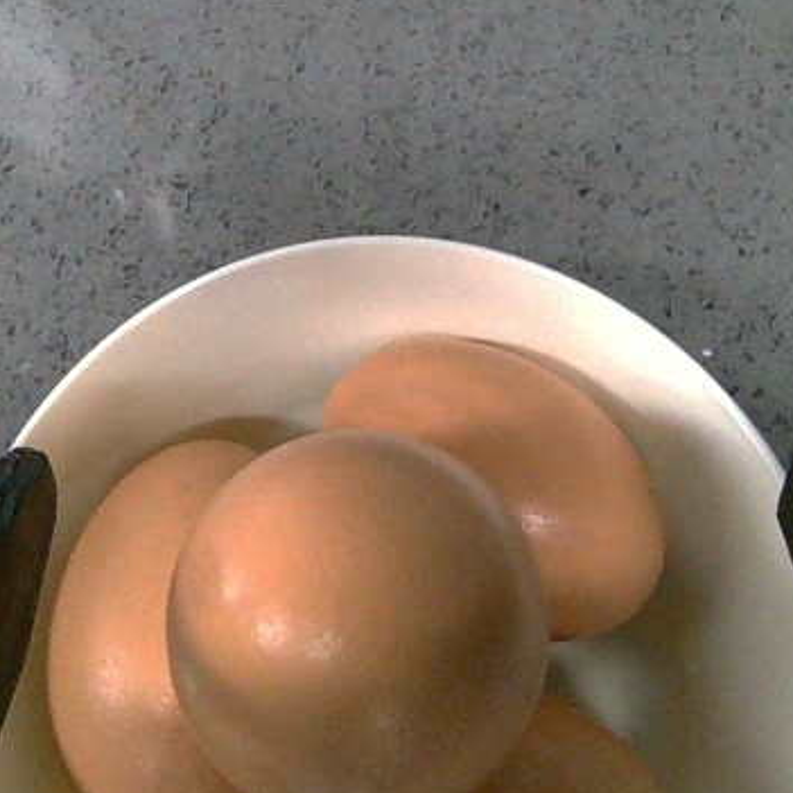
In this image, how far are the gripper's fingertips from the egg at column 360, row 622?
2.3 cm from the fingertips.
